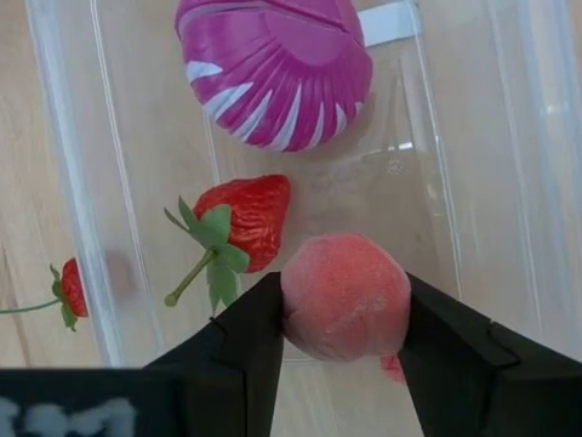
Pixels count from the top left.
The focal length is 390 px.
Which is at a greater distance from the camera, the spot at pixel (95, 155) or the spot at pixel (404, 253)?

the spot at pixel (95, 155)

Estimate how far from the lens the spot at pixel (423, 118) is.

13.1 centimeters

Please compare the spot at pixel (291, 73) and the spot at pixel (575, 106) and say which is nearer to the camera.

the spot at pixel (291, 73)

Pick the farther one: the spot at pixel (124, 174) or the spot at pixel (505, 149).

the spot at pixel (124, 174)

